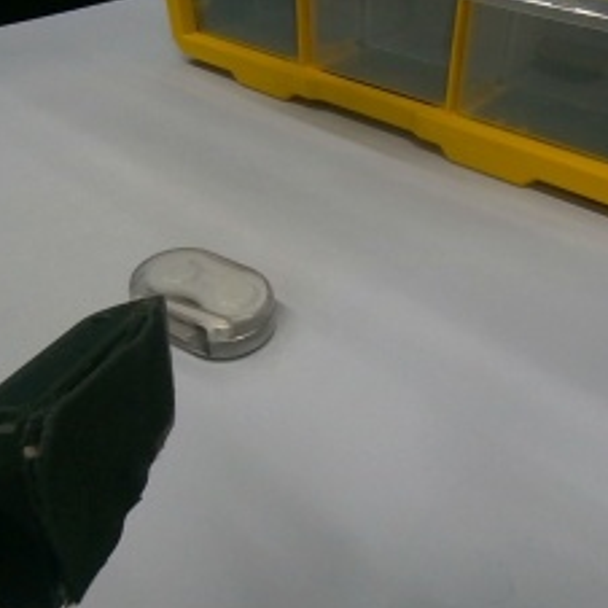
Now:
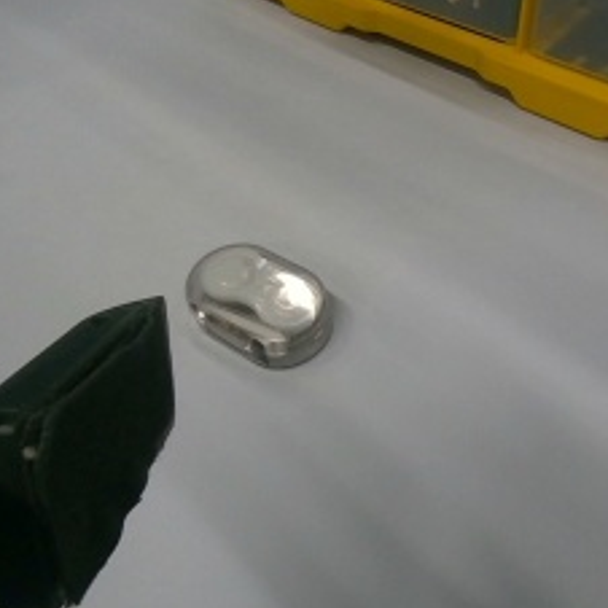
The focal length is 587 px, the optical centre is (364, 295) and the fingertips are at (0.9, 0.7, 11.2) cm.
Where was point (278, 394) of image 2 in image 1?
[221, 383]
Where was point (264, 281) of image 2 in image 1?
[210, 277]
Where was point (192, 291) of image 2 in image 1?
[135, 287]
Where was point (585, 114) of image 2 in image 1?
[507, 163]
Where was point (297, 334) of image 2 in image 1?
[242, 323]
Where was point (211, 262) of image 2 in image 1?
[156, 262]
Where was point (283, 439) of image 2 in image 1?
[225, 424]
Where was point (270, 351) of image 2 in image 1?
[213, 337]
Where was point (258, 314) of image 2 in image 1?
[202, 305]
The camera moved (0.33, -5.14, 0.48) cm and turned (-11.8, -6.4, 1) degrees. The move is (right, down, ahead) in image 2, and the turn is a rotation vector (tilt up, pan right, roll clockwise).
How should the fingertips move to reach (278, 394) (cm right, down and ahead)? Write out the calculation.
In image 1: (221, 383)
Lens distortion: small
Corrected for the turn = (221, 383) rotated by (11.8, 6.4, -1) degrees = (291, 263)
Parallax in y = 263 - 394 = -131 px
Pixels from centre = 263 - 295 = -32 px
Depth = (focal length · move down - pixels from centre · move ahead) / parallax = (587 · (-5.14) - (-32) · 0.48) / (-131) = (-3017.18 - (-15.36)) / (-131) = -3001.82 / (-131) = 22.9 cm
Right of the camera = (x - centre x) · depth / focal length = (278 - 364) · 22.9 / 587 = -3.4 cm
Down from the camera = (y - centre y) · depth / focal length = (394 - 295) · 22.9 / 587 = 3.9 cm
Offset = (right, down, depth) - fingertips = (-3.4, 3.9, 22.9) - (0.9, 0.7, 11.2) = (-4.3, 3.2, 11.7) cm
Would the fingertips close on that exact spot? no
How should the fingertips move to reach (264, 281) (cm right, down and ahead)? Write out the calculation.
In image 1: (210, 277)
Lens distortion: small
Corrected for the turn = (210, 277) rotated by (11.8, 6.4, -1) degrees = (274, 157)
Parallax in y = 157 - 281 = -124 px
Pixels from centre = 157 - 295 = -138 px
Depth = (focal length · move down - pixels from centre · move ahead) / parallax = (587 · (-5.14) - (-138) · 0.48) / (-124) = (-3017.18 - (-66.24)) / (-124) = -2950.94 / (-124) = 23.8 cm
Right of the camera = (x - centre x) · depth / focal length = (264 - 364) · 23.8 / 587 = -4.1 cm
Down from the camera = (y - centre y) · depth / focal length = (281 - 295) · 23.8 / 587 = -0.6 cm
Offset = (right, down, depth) - fingertips = (-4.1, -0.6, 23.8) - (0.9, 0.7, 11.2) = (-5.0, -1.3, 12.6) cm
Would the fingertips close on that exact spot? no
